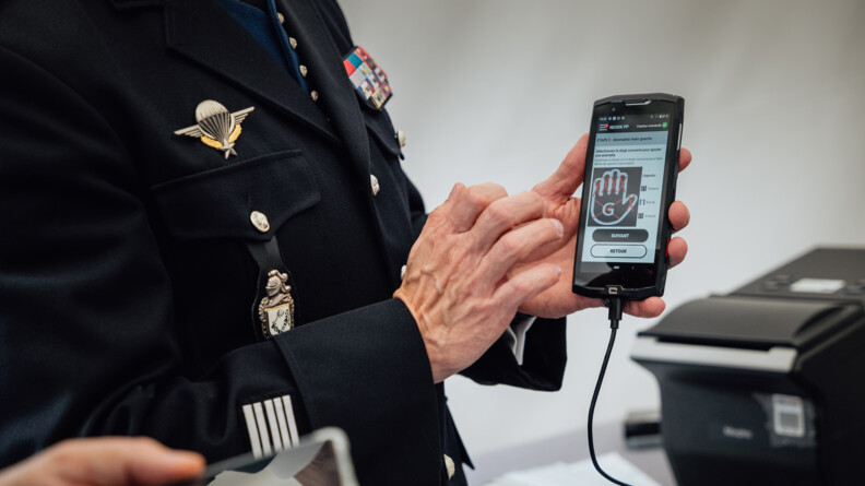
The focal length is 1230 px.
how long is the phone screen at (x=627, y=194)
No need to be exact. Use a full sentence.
The longest visible dimension of the phone screen at (x=627, y=194) is 14 cm.

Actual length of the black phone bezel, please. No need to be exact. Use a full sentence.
The longest visible dimension of the black phone bezel is 16 cm.

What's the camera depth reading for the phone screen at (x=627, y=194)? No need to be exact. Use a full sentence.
The phone screen at (x=627, y=194) is at a depth of 96 cm.

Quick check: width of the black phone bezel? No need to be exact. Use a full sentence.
The black phone bezel has a width of 6 cm.

